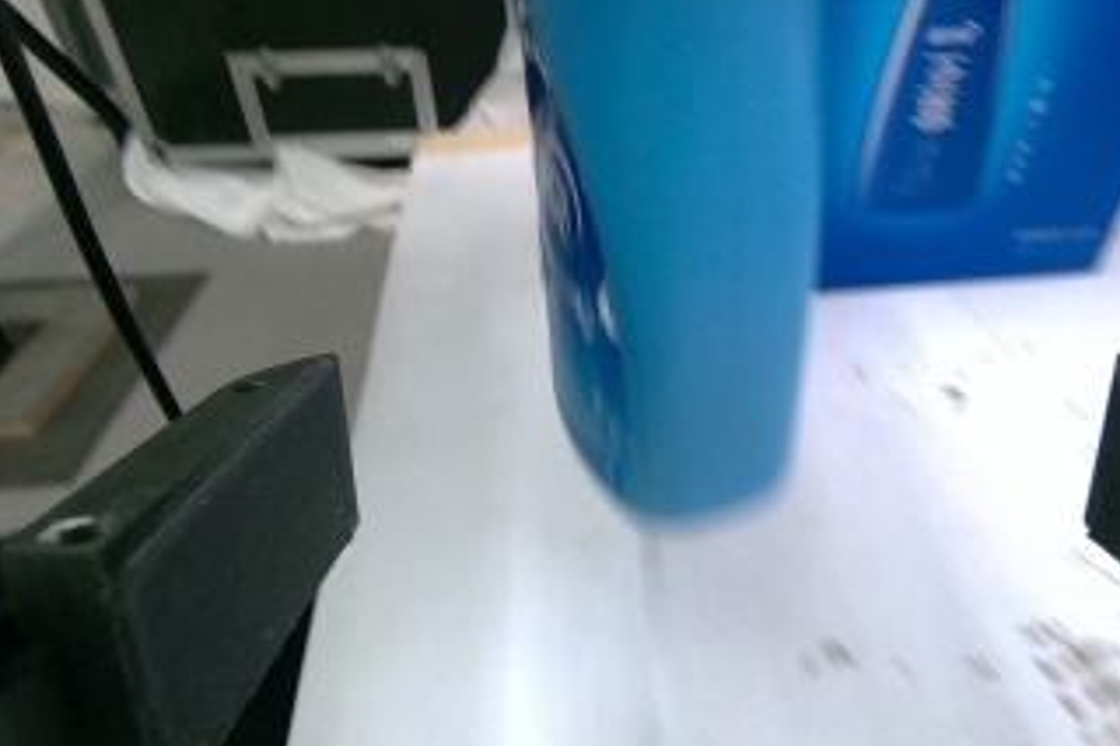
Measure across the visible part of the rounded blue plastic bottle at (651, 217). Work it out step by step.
True size ~ 4.5 cm
Edge pixels: (544, 217), (817, 217)
Size in the image = 817 - 544 = 273 px
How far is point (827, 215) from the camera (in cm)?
36.9
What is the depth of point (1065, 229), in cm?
39.5
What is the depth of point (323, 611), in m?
0.246
